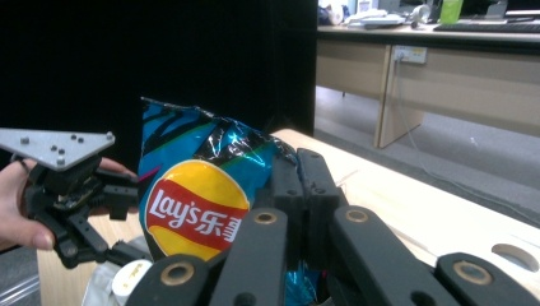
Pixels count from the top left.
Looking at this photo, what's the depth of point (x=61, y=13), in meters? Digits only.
0.98
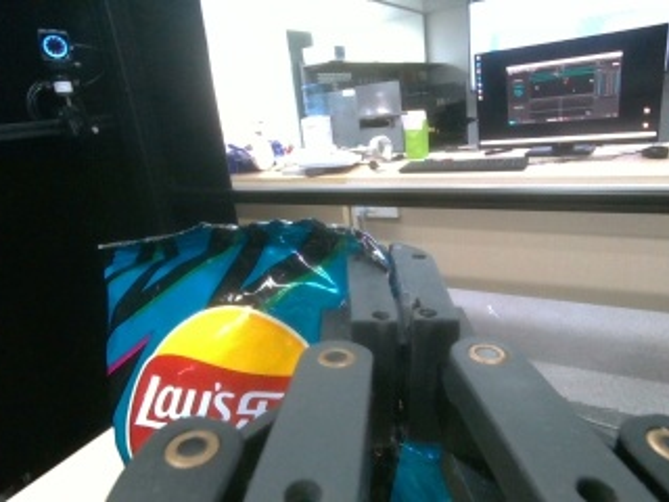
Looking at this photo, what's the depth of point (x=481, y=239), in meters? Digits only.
1.51
